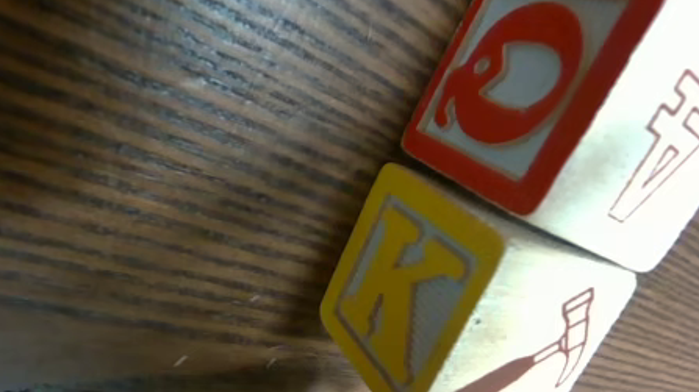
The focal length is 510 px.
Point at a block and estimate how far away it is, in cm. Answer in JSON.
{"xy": [473, 306], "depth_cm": 6.1}
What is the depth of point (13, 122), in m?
0.06
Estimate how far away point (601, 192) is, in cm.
6.0
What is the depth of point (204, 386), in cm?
8.8
